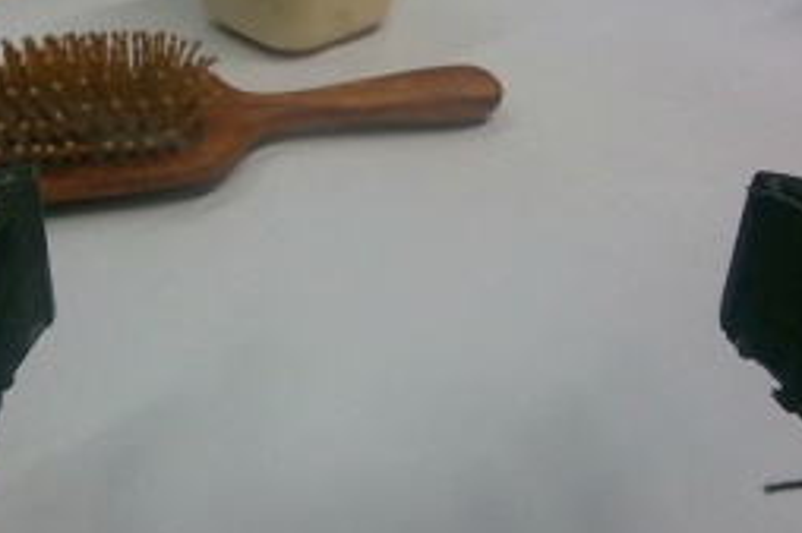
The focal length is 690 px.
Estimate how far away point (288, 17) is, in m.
0.325
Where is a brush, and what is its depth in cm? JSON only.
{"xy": [112, 108], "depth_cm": 23.9}
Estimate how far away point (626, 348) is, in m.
0.191
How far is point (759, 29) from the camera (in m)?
0.370
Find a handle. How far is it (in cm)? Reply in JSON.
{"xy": [437, 96], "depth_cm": 27.4}
